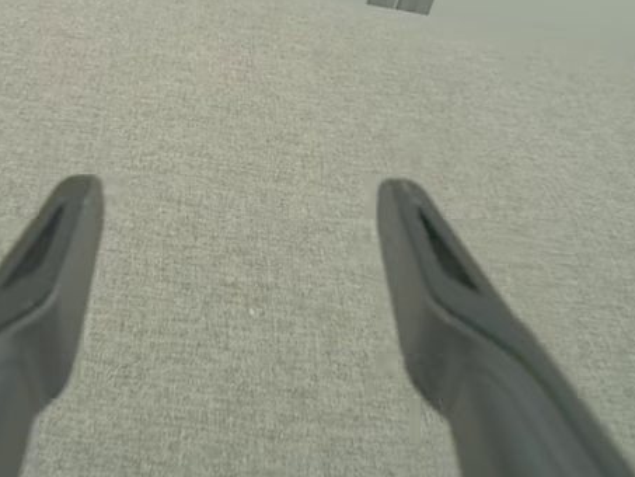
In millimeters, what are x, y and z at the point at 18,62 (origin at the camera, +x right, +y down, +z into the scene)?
(-139, -82, 297)

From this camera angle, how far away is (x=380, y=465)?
0.21 m

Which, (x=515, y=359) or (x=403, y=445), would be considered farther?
(x=403, y=445)

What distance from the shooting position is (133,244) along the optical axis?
235 mm

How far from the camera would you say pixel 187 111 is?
0.30 metres

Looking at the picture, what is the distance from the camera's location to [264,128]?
30.2 centimetres

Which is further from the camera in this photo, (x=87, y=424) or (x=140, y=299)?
(x=140, y=299)

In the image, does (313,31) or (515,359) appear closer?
(515,359)

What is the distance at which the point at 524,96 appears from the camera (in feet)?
1.28

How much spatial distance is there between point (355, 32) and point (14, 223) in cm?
25.7

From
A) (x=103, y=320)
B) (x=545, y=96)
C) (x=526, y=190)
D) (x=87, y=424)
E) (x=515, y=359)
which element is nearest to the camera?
(x=515, y=359)

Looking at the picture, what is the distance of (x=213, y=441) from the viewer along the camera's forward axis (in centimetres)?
19.6

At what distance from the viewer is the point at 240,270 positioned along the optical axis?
23.9 centimetres

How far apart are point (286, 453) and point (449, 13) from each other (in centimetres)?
69.6

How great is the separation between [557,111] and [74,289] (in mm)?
347

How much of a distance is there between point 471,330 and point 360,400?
142 mm

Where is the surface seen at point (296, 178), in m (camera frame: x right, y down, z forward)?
(-0.009, -0.025, 0.282)

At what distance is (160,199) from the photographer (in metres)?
0.25

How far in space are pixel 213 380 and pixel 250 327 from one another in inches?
0.91

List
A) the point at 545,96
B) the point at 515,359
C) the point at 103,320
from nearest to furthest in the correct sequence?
1. the point at 515,359
2. the point at 103,320
3. the point at 545,96

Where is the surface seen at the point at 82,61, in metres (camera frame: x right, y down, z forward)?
(-0.112, -0.085, 0.309)

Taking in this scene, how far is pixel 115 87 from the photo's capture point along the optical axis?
0.30 metres

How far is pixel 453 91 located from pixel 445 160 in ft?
0.24
